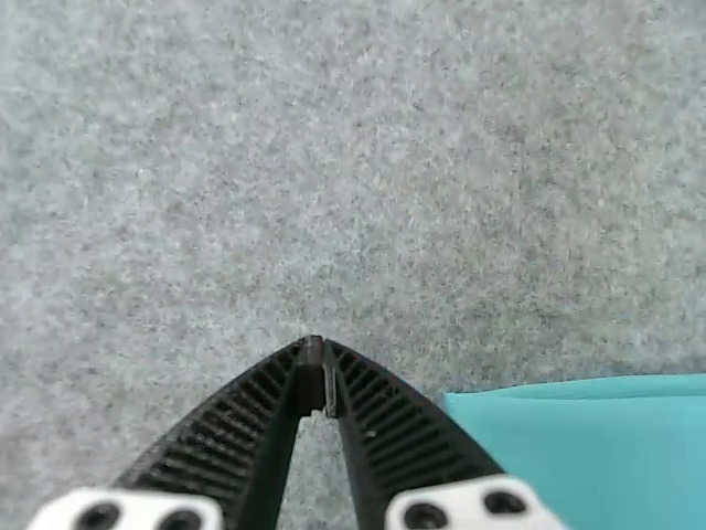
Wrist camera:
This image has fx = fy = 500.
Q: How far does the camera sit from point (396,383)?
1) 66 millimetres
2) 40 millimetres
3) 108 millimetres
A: 3)
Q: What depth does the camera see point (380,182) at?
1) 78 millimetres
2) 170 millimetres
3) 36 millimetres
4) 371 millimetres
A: 2)
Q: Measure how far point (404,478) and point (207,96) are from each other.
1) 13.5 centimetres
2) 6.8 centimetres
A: 1)
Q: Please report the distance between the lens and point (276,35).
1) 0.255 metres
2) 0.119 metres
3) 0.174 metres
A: 3)
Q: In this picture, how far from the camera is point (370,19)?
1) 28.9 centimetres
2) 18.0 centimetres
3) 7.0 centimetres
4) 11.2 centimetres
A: 2)
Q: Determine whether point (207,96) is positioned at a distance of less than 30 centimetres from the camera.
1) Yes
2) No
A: 1)
